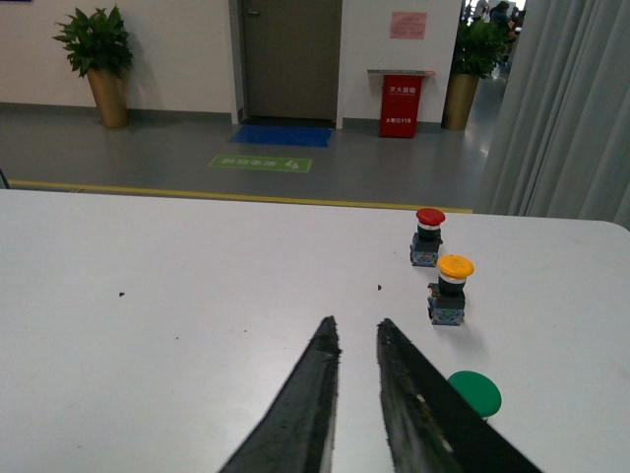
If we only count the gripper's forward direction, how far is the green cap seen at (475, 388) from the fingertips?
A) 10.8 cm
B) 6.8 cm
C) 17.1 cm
A)
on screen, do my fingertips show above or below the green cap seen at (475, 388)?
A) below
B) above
B)
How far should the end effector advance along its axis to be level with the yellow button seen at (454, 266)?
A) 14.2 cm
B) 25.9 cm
B)
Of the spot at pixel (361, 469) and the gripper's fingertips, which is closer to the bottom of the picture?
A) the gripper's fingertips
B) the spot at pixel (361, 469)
B)
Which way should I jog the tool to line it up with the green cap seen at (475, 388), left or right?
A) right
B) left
A)
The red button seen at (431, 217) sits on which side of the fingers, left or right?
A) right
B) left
A)
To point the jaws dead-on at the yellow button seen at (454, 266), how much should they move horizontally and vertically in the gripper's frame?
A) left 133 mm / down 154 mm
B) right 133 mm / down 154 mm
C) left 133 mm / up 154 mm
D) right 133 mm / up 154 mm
B)
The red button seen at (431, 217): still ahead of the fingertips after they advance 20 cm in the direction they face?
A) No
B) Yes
B)
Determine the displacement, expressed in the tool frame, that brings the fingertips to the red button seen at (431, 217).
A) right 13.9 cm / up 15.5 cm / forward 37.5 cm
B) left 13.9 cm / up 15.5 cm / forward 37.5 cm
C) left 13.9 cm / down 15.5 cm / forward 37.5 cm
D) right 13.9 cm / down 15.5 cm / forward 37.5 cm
D)
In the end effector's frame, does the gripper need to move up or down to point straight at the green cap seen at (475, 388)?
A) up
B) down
B)
